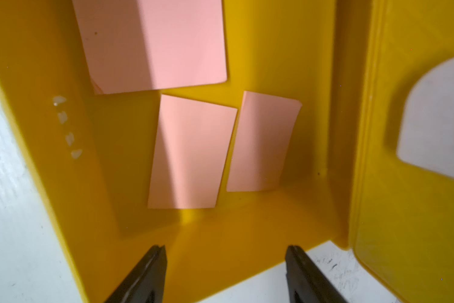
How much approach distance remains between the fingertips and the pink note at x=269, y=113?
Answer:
0.097m
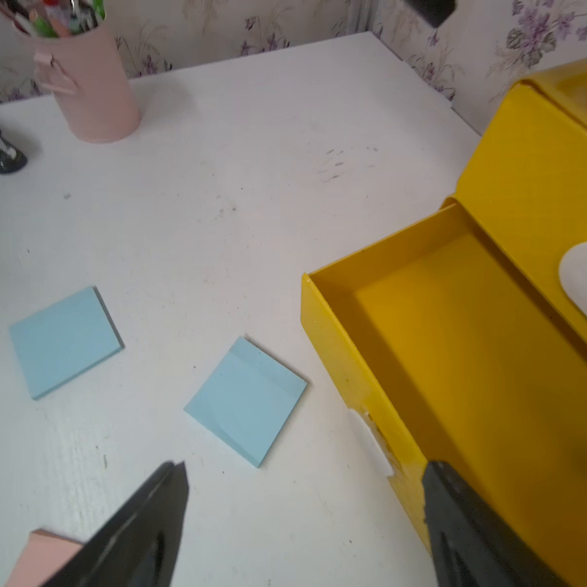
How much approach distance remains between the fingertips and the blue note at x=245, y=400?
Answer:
0.156m
